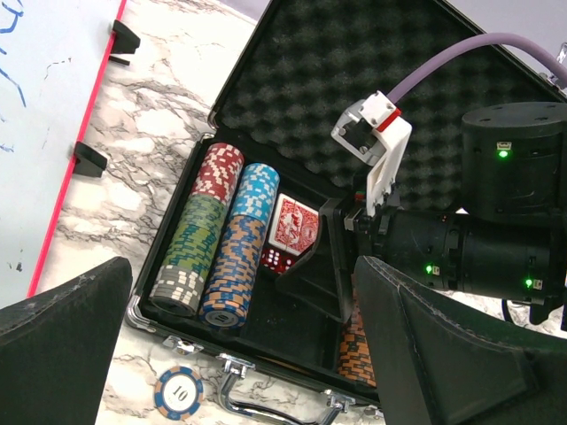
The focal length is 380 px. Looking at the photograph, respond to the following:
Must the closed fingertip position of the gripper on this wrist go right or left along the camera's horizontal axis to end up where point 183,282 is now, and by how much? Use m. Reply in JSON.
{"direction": "left", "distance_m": 0.064}

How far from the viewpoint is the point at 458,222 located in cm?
26.0

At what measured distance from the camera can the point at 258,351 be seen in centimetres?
31.2

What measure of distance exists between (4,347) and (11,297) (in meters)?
0.22

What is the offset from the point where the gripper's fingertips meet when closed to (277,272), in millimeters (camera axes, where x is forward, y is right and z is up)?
(229, 9, -38)

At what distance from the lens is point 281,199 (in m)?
0.42

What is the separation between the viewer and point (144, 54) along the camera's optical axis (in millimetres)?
445

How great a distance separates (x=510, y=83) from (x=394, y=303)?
33.0 cm

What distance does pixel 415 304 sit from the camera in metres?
0.10

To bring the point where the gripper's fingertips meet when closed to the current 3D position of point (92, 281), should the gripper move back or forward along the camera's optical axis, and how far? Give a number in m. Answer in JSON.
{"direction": "back", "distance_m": 0.037}

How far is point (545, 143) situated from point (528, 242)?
0.203 ft

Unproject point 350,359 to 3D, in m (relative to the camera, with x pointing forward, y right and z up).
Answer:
(0.359, 0.062, -0.138)

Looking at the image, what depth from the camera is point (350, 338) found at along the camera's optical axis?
0.37 metres

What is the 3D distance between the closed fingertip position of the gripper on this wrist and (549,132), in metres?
0.18

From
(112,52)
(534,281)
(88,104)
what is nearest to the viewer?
(534,281)

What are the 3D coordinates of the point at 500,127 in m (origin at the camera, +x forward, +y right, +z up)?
(0.215, 0.118, 0.047)

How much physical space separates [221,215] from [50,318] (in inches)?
10.31

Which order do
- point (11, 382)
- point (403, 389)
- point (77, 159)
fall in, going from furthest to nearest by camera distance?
point (77, 159), point (403, 389), point (11, 382)

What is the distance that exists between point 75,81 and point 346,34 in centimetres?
24.0

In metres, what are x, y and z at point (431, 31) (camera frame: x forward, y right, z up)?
(0.329, 0.124, 0.152)

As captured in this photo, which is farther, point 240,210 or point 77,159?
point 240,210

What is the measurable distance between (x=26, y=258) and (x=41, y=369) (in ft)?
0.72

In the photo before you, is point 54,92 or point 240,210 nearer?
point 54,92

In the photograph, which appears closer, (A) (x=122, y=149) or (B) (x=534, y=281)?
(B) (x=534, y=281)

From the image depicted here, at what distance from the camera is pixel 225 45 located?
527 mm

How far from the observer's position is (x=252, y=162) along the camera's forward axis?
40.3 cm

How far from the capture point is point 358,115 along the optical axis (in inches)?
10.23
